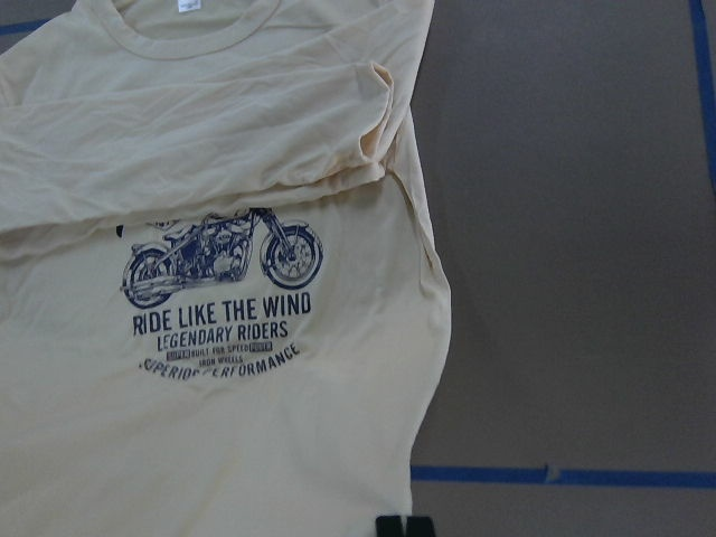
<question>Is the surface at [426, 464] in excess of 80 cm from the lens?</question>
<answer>No.</answer>
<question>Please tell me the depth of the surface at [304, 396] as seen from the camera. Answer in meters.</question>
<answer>0.349 m.</answer>
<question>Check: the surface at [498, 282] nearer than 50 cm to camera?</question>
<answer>Yes.</answer>
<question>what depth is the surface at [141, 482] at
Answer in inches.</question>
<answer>14.3 in.</answer>
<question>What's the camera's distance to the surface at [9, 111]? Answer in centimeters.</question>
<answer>47.1 cm.</answer>
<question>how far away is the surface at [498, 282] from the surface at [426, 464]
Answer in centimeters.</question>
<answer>14.2 cm.</answer>
